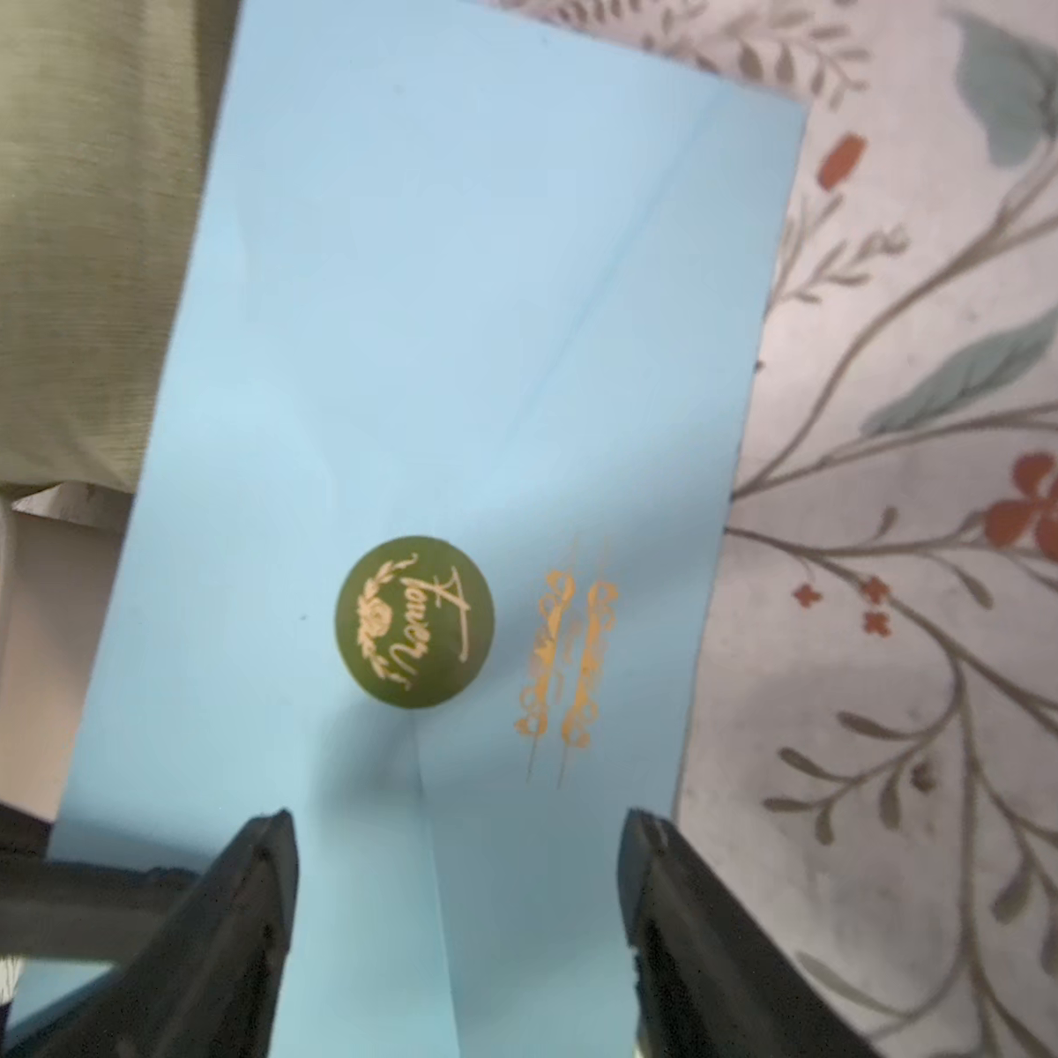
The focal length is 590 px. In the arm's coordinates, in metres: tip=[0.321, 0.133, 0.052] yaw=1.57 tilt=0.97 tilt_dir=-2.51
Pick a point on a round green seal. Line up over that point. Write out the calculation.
Round green seal: at (414, 630)
Where the gripper would land: (559, 826)
Error right in the picture ≈ -0.012 m
Error up in the picture ≈ 0.034 m
Picture right, in the arm's axes = (cos(yaw), sin(yaw)) = (cos(1.57), sin(1.57)) = (0.001, 1.000)
Picture up, in the arm's axes = (-sin(yaw), cos(yaw)) = (-1.000, 0.001)
Move = error right * picture right + error up * picture up = -0.012 * (0.001, 1.000) + 0.034 * (-1.000, 0.001) = (-0.034, -0.012) m
Goal = tip + move = (0.321, 0.133) + (-0.034, -0.012) = (0.287, 0.121) m
Length of the move = sqrt((-0.034)^2 + (-0.012)^2) = 0.036 m
Lined up before moving (within 0.02 m)? 0.036 >= 0.02, so no
